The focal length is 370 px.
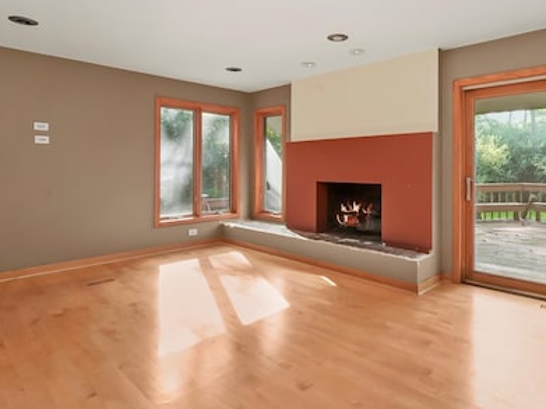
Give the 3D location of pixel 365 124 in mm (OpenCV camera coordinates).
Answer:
(1177, -1012, 4485)

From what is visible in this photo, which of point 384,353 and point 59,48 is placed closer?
point 384,353

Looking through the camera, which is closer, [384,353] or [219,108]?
[384,353]

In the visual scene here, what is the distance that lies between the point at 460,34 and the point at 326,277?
9.52 ft

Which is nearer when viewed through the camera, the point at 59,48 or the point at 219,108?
the point at 59,48

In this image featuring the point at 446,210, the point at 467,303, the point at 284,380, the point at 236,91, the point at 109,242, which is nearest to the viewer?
the point at 284,380

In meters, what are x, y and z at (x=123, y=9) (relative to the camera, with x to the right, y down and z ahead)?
(-1.22, -1.64, 3.10)

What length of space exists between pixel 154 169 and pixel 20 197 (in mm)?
1556

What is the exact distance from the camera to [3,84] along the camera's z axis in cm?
432

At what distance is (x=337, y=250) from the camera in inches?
174

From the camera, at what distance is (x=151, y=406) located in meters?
2.10

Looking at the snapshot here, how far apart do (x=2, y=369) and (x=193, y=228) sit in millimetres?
3450

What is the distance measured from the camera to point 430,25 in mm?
3118

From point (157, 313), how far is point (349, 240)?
2.32m

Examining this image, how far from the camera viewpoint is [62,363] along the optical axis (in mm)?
2611

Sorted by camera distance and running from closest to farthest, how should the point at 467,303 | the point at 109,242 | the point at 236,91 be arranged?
1. the point at 467,303
2. the point at 109,242
3. the point at 236,91

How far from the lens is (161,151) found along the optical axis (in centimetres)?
558

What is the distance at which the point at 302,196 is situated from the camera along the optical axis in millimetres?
5364

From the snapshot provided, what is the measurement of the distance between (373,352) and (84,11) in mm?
3548

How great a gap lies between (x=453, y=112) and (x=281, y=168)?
301 cm

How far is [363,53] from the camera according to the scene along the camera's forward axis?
4015 mm

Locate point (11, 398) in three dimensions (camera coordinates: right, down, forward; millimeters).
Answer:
(-1378, 1025, 2267)

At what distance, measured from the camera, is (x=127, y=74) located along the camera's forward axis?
5.13 metres
